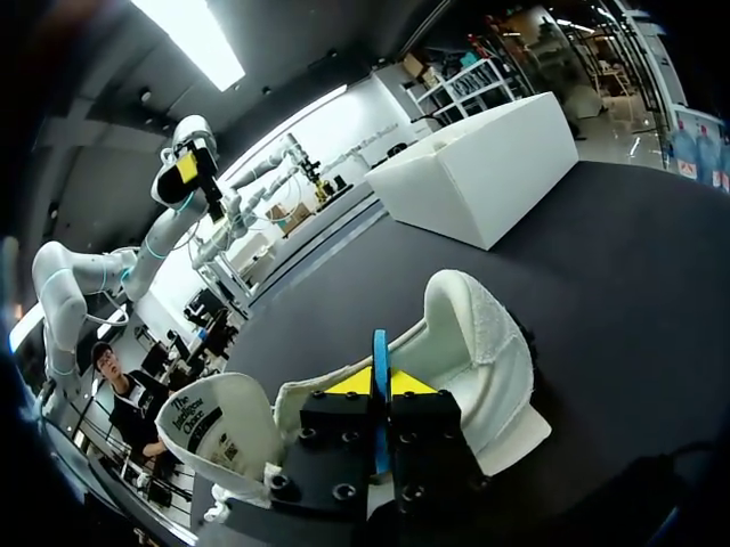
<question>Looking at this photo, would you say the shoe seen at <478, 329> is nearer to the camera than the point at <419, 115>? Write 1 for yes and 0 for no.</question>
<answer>1</answer>
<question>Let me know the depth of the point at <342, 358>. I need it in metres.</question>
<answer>0.304</answer>
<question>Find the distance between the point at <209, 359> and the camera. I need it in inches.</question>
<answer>152.5</answer>
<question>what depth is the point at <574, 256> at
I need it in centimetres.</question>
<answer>18.9</answer>
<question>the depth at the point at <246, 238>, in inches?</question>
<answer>159.0</answer>
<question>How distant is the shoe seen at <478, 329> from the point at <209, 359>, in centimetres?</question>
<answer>552.2</answer>
